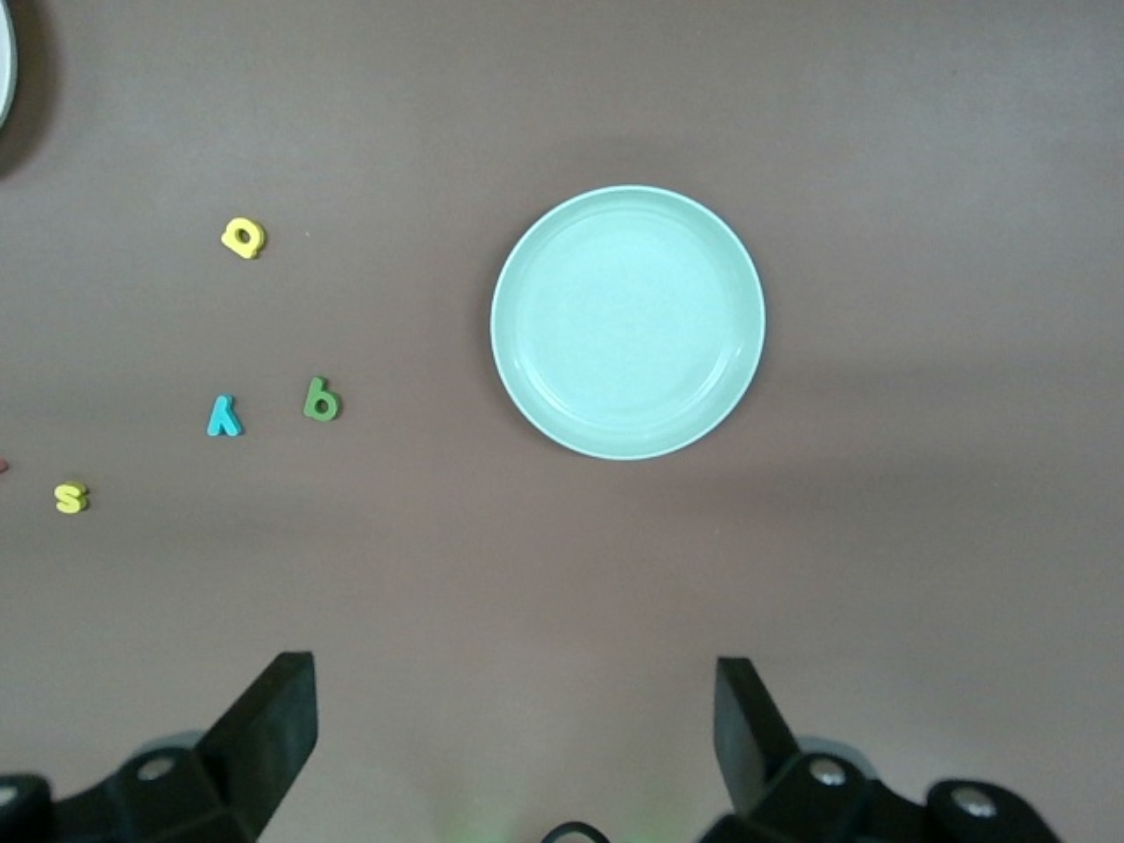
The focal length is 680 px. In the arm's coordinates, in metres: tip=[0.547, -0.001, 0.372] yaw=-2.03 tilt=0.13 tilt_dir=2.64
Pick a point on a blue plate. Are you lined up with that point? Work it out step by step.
Blue plate: at (629, 302)
Going straight down, the gripper lands at: (549, 384)
Offset right in the image ~ 0.061 m
Offset up in the image ~ 0.060 m
Image right, in the arm's axes = (cos(yaw), sin(yaw)) = (cos(-2.03), sin(-2.03)) = (-0.443, -0.896)
Image up, in the arm's axes = (-sin(yaw), cos(yaw)) = (0.896, -0.443)
Move = offset right * image right + offset up * image up = 0.061 * (-0.443, -0.896) + 0.060 * (0.896, -0.443) = (0.027, -0.081) m
Target = tip + move = (0.547, -0.001) + (0.027, -0.081) = (0.574, -0.082) m
Length of the move = sqrt(0.027**2 + (-0.081)**2) = 0.085 m
Lined up (within 0.02 m)? 0.085 >= 0.02, so no
